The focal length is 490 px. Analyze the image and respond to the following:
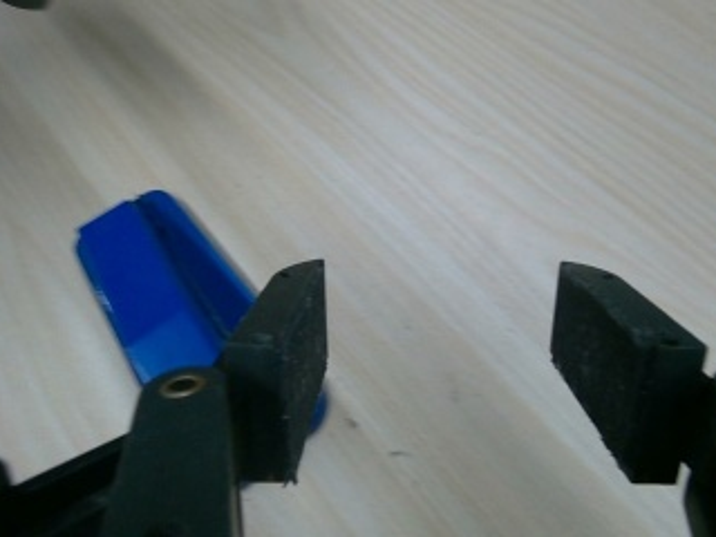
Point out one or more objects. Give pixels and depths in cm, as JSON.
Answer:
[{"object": "stapler", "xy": [166, 294], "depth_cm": 20.6}]

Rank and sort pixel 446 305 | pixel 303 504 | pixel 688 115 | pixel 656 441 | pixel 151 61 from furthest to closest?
1. pixel 151 61
2. pixel 688 115
3. pixel 446 305
4. pixel 303 504
5. pixel 656 441

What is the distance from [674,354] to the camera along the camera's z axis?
6.6cm

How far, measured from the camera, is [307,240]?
227mm

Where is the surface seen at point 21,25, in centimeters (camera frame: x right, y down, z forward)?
(-19.6, -14.2, 30.2)

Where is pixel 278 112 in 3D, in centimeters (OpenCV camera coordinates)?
(-4.1, -8.2, 25.9)

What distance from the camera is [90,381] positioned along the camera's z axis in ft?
0.689

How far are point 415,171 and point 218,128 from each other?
0.345 ft

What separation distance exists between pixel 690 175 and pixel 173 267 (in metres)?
0.242

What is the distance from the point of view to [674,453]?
70 mm

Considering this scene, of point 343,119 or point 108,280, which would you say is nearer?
point 108,280

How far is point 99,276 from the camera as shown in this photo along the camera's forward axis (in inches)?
8.48

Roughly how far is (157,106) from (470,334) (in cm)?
20.2

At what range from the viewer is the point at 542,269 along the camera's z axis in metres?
0.210

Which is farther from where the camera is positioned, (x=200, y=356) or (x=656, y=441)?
(x=200, y=356)

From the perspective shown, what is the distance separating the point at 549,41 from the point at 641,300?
23.3cm

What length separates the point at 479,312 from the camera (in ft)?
0.672

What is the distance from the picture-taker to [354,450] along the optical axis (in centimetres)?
18.8
